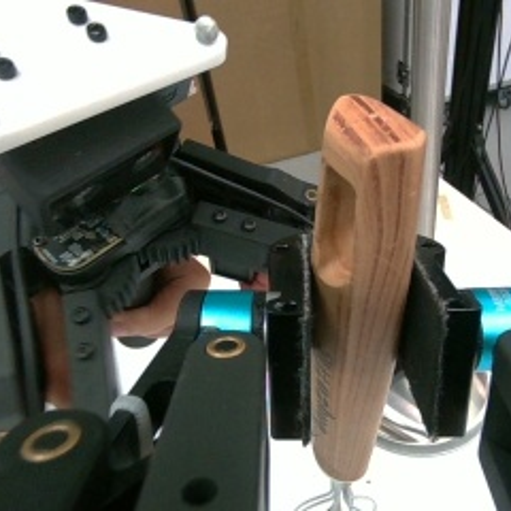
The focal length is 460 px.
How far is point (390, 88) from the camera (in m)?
2.287
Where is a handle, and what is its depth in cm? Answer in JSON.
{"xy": [363, 213], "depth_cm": 7.6}
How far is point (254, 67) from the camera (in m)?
1.855
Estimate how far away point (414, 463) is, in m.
0.374
